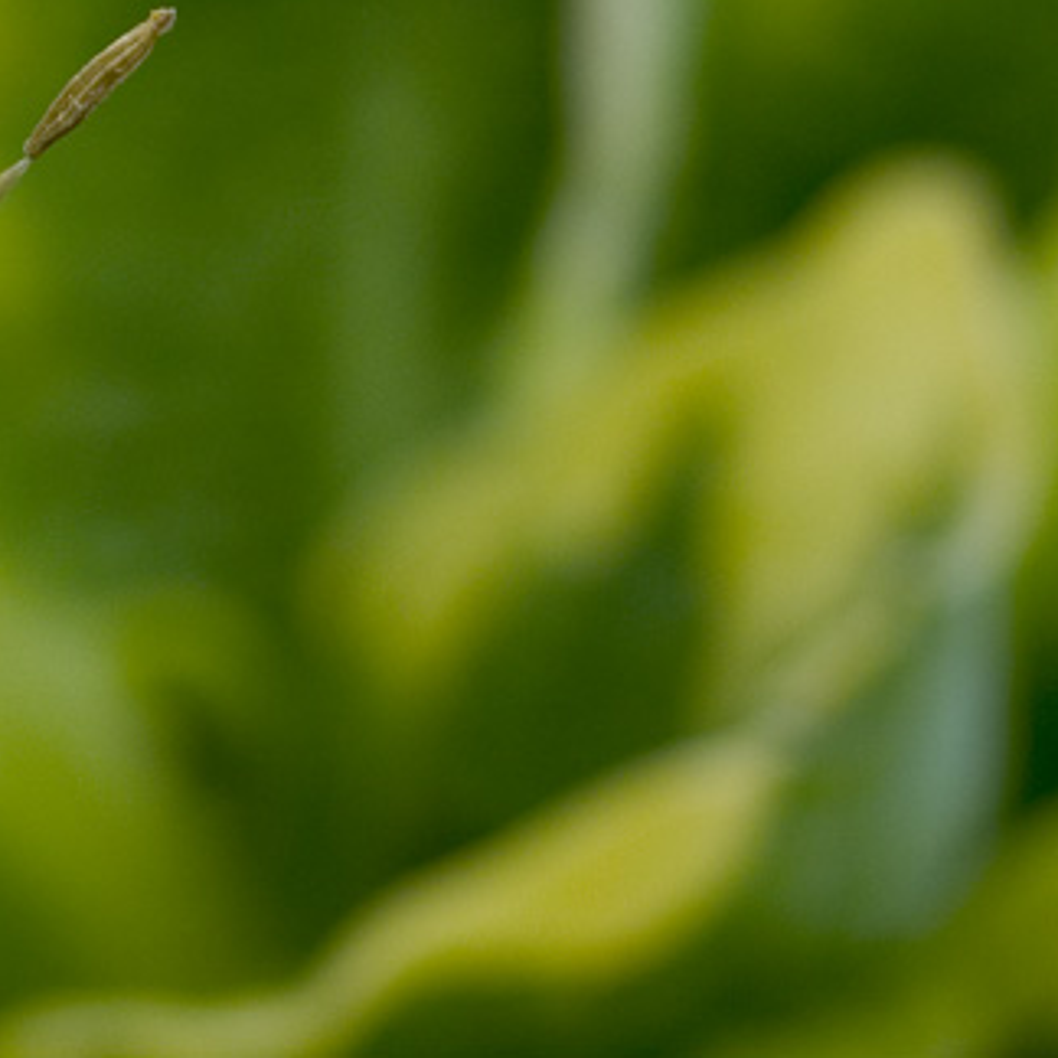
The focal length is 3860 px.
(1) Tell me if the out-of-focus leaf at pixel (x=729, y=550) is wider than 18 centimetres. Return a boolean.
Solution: False
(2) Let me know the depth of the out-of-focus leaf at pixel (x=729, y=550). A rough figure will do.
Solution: 16 inches
